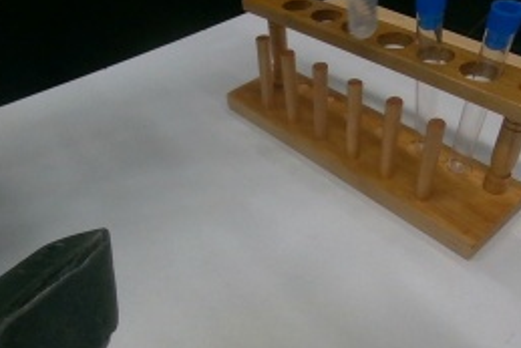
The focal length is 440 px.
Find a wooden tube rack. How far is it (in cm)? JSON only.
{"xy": [357, 139], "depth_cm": 29.5}
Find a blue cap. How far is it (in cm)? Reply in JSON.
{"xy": [507, 13], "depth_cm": 21.5}
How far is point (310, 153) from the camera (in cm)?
32.7
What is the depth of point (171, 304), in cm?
25.3
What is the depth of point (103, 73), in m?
0.448
